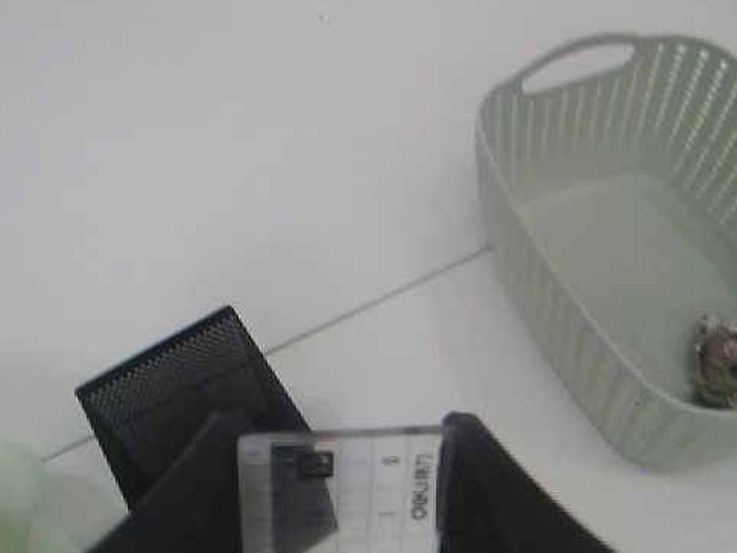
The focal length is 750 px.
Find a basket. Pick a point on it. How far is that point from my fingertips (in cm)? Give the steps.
Where the fingertips would meet: pixel (343, 467), depth ~ 12.0 cm
Basket: pixel (575, 312), depth ~ 32.2 cm
Forward = object depth - fingertip depth = 32.2 - 12.0 = 20.2 cm
Right of the fingertips ~ 10.3 cm
Down from the fingertips ~ -1.4 cm
Straight-line distance = sqrt(forward**2 + right**2 + down**2) = sqrt(20.2**2 + 10.3**2 + (-1.4)**2) = 22.7 cm
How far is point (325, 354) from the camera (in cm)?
41.9
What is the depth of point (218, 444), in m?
0.105
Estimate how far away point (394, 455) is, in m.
0.106
